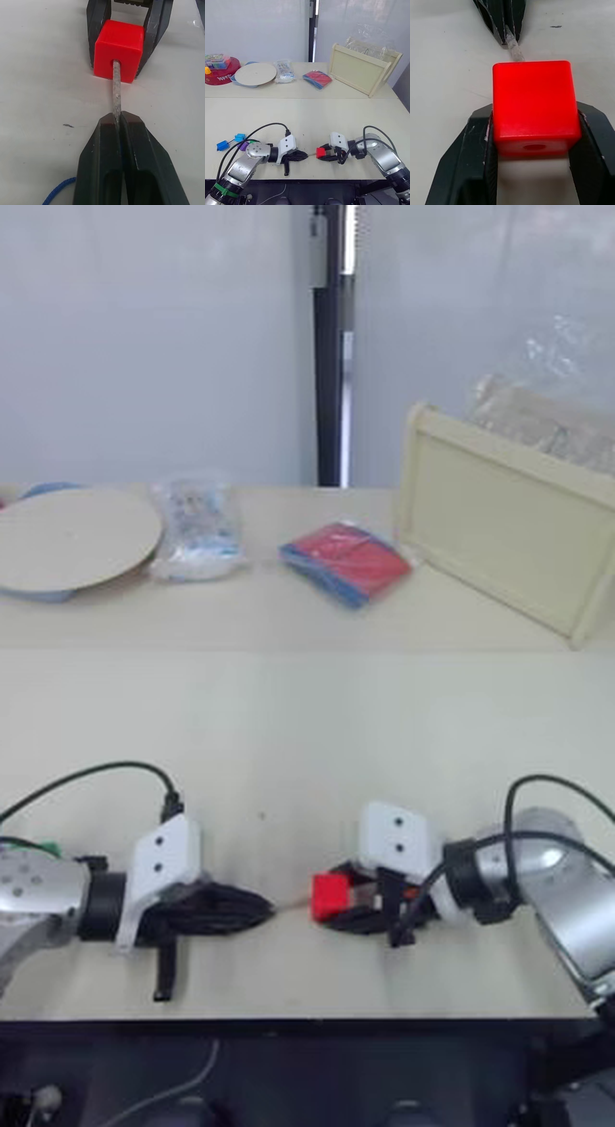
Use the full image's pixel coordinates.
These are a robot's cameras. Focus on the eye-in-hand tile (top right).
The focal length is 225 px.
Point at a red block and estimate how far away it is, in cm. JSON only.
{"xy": [535, 105], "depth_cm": 7.5}
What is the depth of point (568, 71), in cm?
8.1
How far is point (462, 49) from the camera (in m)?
0.122
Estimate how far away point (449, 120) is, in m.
0.104
